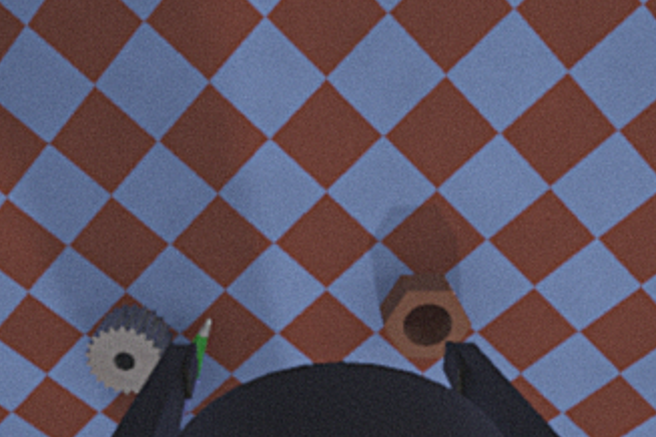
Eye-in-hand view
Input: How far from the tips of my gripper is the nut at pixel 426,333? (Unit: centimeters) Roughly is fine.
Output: 8 cm.
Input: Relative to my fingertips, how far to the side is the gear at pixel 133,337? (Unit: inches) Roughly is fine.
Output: Around 3 in to the left.
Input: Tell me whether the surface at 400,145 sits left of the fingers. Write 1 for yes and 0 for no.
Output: 0
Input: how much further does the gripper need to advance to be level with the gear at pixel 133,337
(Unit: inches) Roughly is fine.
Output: Approximately 2 in.
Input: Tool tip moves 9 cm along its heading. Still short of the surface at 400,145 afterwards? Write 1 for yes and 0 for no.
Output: 0
